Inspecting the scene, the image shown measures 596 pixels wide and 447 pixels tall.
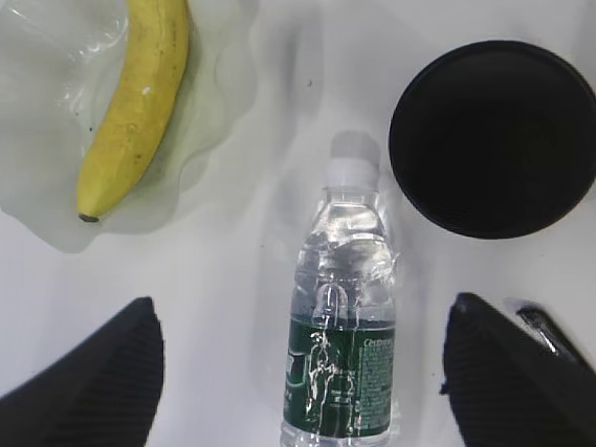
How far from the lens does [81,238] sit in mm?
357

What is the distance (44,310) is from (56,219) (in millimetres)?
98

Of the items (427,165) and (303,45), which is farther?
(303,45)

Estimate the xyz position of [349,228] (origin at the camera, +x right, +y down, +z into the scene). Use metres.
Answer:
(0.029, 0.003, 0.291)

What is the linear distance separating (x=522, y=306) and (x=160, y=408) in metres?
0.256

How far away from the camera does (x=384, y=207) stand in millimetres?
327

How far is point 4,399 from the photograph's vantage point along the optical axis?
7.8 centimetres

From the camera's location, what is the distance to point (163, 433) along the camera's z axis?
1.237 feet

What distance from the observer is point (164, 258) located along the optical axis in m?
0.385

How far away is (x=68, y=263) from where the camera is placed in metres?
0.417

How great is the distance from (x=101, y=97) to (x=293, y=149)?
0.562 feet

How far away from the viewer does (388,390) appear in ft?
0.934

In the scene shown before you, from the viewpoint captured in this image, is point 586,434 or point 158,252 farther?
point 158,252

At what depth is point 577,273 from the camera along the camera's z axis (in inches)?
11.32

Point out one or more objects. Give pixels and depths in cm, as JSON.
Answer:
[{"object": "bottle", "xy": [341, 353], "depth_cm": 27.3}]

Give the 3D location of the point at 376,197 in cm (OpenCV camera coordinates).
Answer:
(4.8, -1.6, 31.4)

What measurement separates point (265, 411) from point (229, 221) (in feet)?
0.429

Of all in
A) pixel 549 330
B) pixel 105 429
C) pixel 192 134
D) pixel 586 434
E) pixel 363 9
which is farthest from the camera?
pixel 192 134
